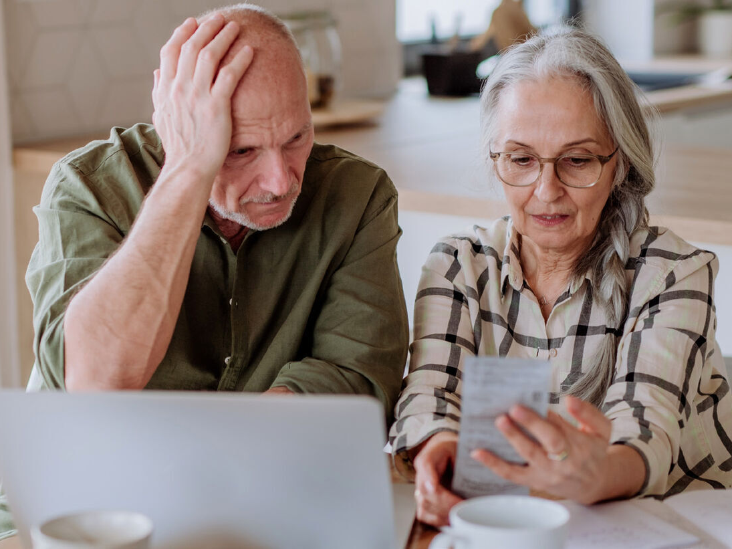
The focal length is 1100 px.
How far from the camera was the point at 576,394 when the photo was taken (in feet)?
4.50

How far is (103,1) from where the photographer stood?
8.86ft

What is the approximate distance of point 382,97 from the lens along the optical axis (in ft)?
11.8

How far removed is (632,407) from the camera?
1.24m

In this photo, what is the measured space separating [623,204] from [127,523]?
815mm

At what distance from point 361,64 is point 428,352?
2272 mm

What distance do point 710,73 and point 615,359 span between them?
2830mm

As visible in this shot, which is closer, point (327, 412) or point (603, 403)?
point (327, 412)

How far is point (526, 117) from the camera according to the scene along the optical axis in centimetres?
136

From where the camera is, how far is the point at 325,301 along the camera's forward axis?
146 cm

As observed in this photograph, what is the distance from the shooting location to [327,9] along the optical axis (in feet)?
10.8

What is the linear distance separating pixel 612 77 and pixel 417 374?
436mm

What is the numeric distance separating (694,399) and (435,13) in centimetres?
311

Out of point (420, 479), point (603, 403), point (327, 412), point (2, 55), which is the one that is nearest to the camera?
point (327, 412)

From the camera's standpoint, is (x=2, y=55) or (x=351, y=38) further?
(x=351, y=38)

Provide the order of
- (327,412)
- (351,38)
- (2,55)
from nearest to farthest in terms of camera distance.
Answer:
1. (327,412)
2. (2,55)
3. (351,38)

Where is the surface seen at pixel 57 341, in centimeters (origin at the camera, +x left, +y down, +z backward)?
(35, 8, -125)

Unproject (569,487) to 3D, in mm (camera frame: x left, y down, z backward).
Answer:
(-191, 201, -1032)

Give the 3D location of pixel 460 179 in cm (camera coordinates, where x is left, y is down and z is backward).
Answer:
(-20, -21, -238)

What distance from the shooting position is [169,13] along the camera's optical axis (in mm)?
2861

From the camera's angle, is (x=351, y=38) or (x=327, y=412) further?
(x=351, y=38)

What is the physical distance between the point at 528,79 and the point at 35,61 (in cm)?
157

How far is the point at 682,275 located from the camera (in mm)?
1338
